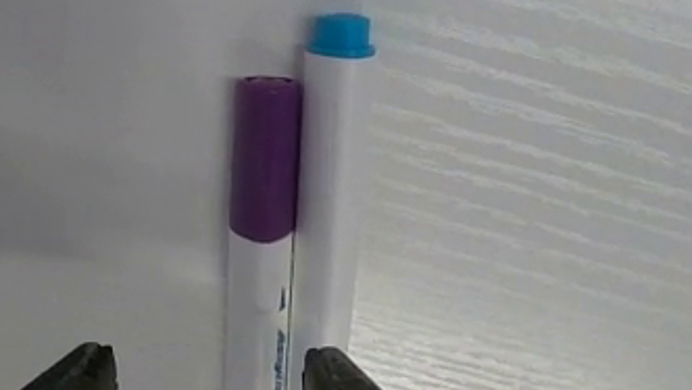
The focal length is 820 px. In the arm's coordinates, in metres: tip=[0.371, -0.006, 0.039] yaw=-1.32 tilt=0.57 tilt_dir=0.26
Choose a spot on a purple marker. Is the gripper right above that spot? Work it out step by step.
Purple marker: pixel (265, 140)
Where the gripper would land: (210, 316)
Offset right in the image ≈ 0.011 m
Offset up in the image ≈ 0.039 m
Image right, in the arm's axes = (cos(yaw), sin(yaw)) = (cos(-1.32), sin(-1.32)) = (0.248, -0.969)
Image up, in the arm's axes = (-sin(yaw), cos(yaw)) = (0.969, 0.248)
Move = offset right × image right + offset up × image up = 0.011 × (0.248, -0.969) + 0.039 × (0.969, 0.248) = (0.041, -0.001) m
Target = tip + move = (0.371, -0.006) + (0.041, -0.001) = (0.412, -0.007) m
Length of the move = √(0.041² + (-0.001)²) = 0.041 m
Lined up (within 0.02 m)? 0.041 ≥ 0.02, so no
